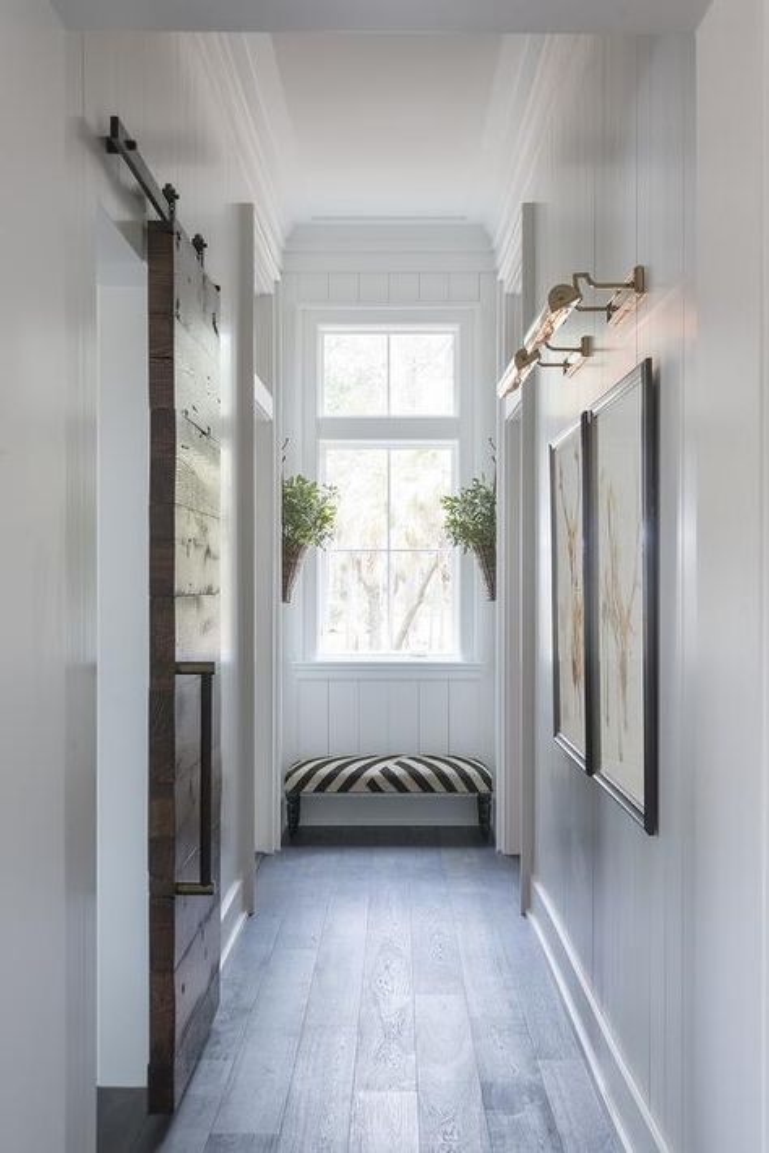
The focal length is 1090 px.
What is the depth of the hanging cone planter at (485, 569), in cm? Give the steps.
Opposite edges: (482, 546), (494, 601)
Actual span ≈ 28.0 cm
Apparent span = √((494 − 482)² + (601 − 546)²) = 56 px
Depth = focal length × actual span ÷ apparent span = 1090 × 28.0 ÷ 56 = 545.0 cm
